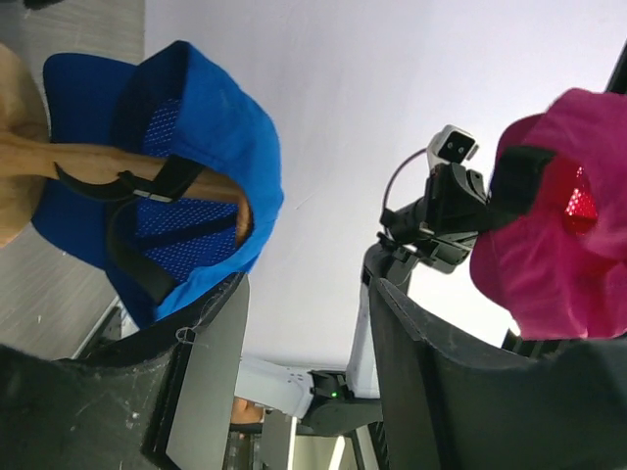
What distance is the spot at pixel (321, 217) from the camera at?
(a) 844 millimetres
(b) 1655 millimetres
a
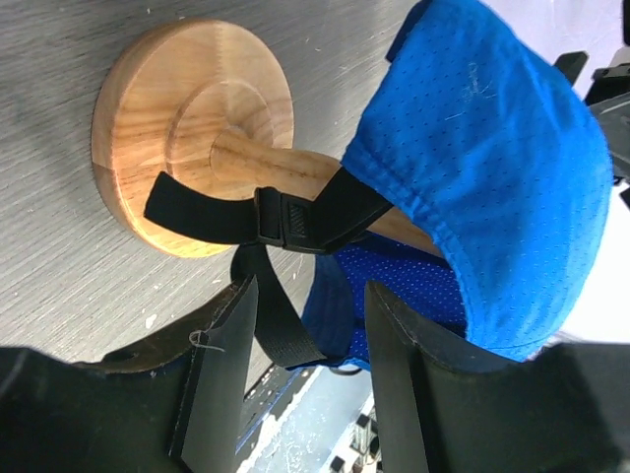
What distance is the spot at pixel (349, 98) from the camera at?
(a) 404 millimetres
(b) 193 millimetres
a
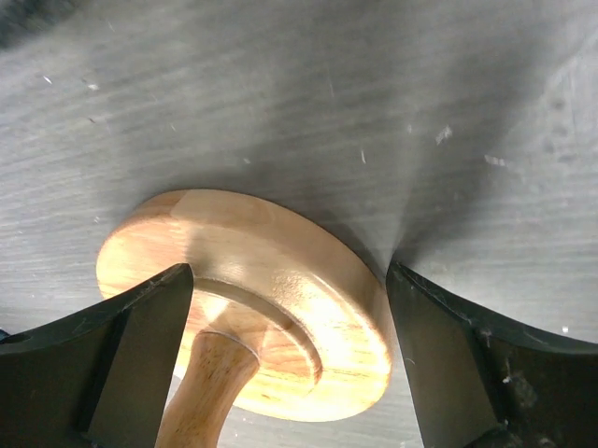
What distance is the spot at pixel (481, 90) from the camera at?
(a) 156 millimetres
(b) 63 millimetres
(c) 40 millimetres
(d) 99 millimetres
d
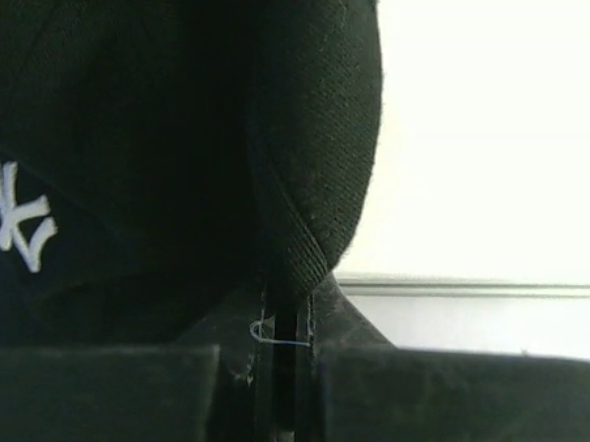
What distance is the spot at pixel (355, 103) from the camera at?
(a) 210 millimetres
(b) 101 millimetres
b
